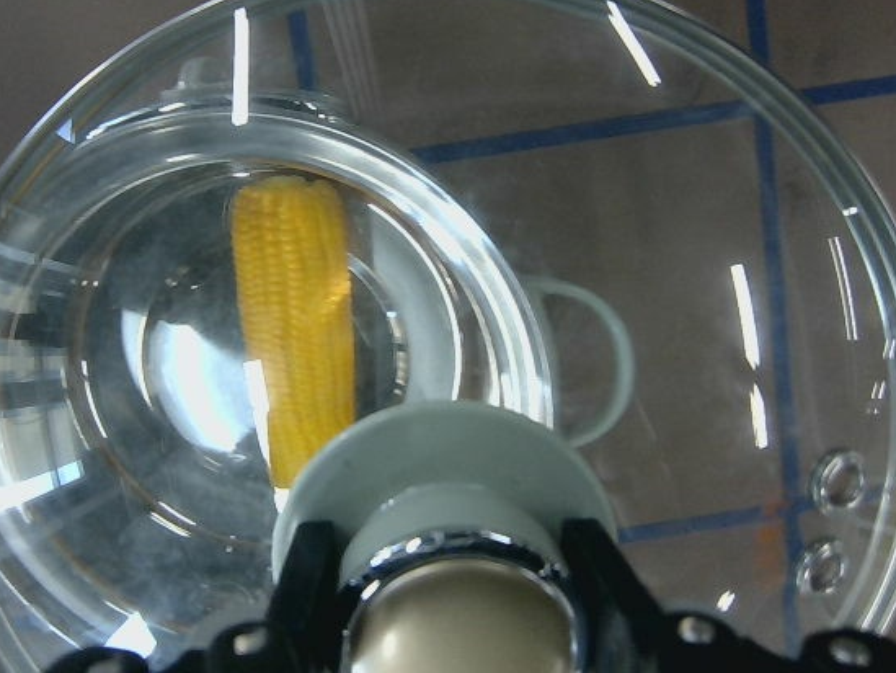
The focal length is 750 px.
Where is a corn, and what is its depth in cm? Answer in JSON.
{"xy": [286, 219], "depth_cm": 27.0}
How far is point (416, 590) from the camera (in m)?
0.13
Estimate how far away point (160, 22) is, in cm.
39.6
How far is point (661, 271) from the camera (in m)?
0.42
